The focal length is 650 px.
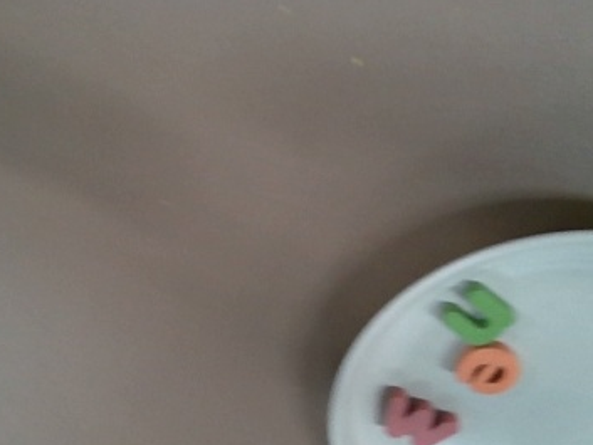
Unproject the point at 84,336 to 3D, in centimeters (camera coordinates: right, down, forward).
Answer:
(-11.0, 5.9, 32.6)

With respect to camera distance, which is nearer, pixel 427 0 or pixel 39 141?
pixel 427 0

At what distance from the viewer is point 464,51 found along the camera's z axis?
255mm

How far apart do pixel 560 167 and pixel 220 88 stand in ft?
0.448

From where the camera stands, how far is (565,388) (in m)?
0.304

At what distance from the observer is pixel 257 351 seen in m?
0.319

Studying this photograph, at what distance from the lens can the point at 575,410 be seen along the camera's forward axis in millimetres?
309

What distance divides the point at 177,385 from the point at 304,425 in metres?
0.071

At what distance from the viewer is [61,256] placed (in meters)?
0.307

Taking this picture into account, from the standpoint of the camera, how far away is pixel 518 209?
276 mm

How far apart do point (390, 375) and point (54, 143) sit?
18.7 centimetres

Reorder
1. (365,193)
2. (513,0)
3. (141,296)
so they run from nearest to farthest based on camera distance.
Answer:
(513,0) < (365,193) < (141,296)

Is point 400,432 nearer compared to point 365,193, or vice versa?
point 365,193

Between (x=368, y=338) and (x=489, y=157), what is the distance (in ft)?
0.287

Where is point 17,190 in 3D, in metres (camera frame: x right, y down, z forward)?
(-0.130, -0.015, 0.295)

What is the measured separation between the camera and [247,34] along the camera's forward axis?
0.259 m

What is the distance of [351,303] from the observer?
0.302m

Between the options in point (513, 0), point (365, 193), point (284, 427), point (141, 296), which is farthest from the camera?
point (284, 427)

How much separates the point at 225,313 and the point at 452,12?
161mm

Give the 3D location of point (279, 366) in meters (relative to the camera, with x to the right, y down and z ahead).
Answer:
(-0.009, 0.072, 0.321)

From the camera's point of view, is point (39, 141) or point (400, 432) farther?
point (400, 432)

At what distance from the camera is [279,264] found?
297mm

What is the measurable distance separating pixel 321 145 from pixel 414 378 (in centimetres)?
12.0
